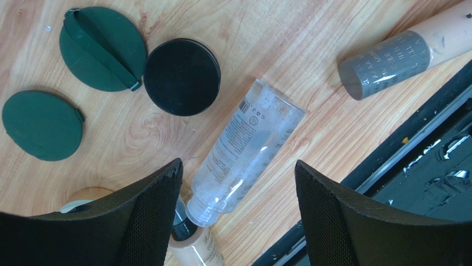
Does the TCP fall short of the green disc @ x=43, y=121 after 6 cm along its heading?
no
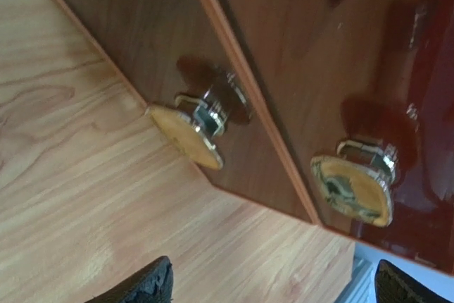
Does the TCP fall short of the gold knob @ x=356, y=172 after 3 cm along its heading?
no
